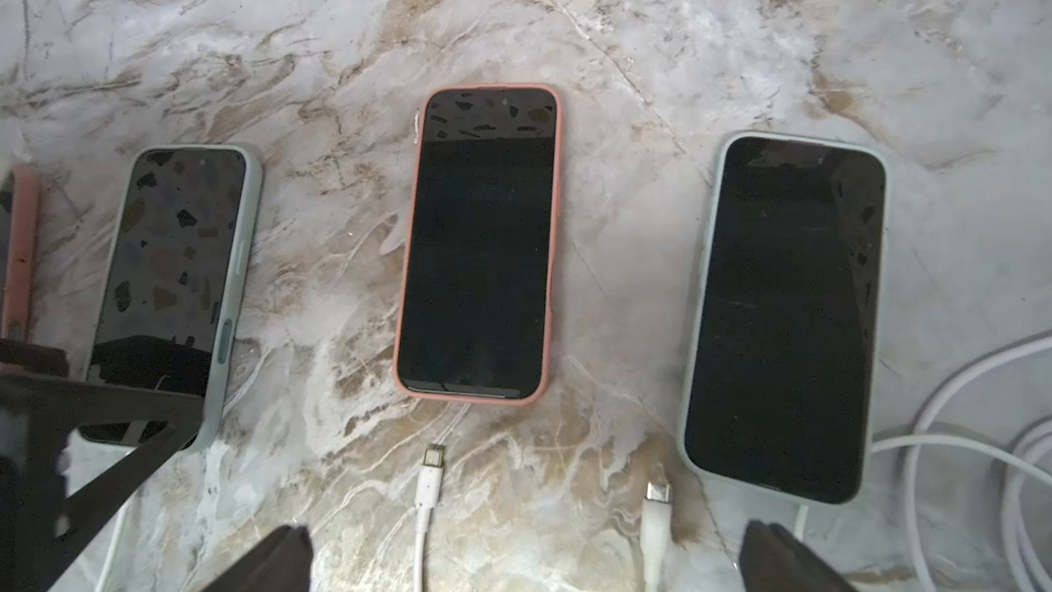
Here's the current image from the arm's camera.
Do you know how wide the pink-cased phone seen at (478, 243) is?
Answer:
7.4 cm
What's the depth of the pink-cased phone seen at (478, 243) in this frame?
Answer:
22.4 cm
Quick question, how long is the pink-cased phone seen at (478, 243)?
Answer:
14.9 cm
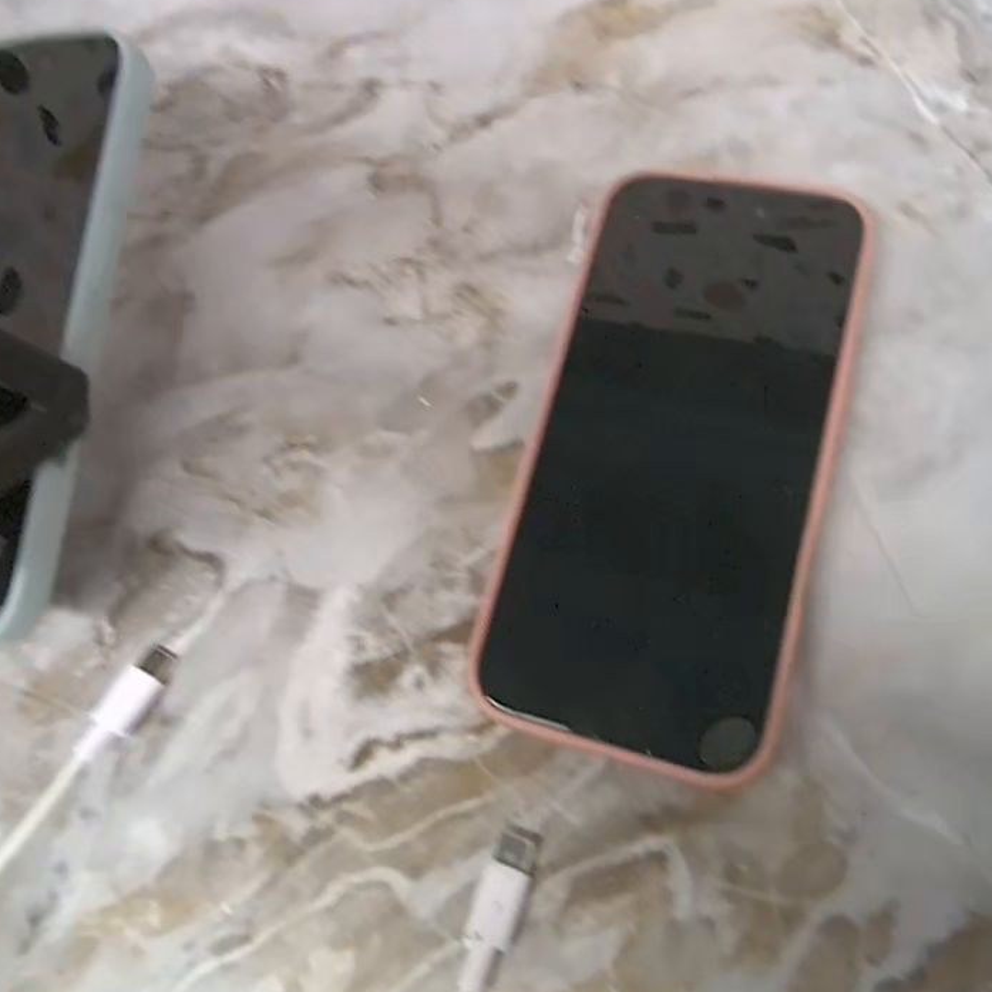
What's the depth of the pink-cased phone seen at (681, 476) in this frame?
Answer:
23.9 cm
